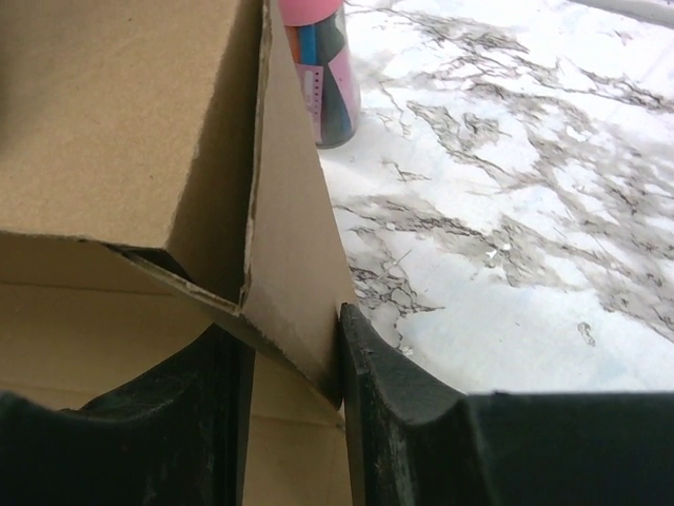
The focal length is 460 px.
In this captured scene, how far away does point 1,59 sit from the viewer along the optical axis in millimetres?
81

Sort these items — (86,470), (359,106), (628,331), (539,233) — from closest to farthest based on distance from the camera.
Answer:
(86,470), (628,331), (539,233), (359,106)

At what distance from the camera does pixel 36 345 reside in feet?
0.733

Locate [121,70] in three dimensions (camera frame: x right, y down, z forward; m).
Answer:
(-0.037, -0.032, 0.077)

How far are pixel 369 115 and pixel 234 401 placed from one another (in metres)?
0.262

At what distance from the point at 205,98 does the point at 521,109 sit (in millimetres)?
295

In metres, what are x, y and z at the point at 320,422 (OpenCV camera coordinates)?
(-0.008, 0.079, 0.213)

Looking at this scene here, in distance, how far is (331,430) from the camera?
21.2cm

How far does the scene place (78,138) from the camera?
2.83 inches

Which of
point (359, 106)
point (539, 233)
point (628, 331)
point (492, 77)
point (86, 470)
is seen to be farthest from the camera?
point (492, 77)

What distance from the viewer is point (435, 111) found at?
327 millimetres

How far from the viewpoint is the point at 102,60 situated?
7.8 centimetres

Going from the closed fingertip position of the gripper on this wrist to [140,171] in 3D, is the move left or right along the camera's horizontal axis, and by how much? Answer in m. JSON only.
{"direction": "left", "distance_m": 0.017}

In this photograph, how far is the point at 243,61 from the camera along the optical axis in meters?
0.082

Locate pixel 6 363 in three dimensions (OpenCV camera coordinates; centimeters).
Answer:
(-16.9, 5.6, 22.2)

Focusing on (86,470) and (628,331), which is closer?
(86,470)

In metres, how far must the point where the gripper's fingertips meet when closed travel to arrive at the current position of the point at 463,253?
0.144

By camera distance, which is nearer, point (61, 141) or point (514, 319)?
point (61, 141)

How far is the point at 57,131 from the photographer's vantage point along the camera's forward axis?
7.3 centimetres

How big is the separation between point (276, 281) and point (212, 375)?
0.024m

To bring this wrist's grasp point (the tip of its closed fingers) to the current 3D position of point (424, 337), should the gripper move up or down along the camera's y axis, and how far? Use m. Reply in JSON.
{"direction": "down", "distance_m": 0.024}

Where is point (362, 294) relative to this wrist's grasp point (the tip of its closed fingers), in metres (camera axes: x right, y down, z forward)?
(0.027, 0.003, 0.109)

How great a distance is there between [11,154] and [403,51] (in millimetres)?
346

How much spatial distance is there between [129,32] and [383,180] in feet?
0.753

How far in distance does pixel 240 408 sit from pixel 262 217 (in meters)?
0.068

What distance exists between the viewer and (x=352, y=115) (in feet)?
0.993

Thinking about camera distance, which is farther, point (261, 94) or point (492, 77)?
point (492, 77)
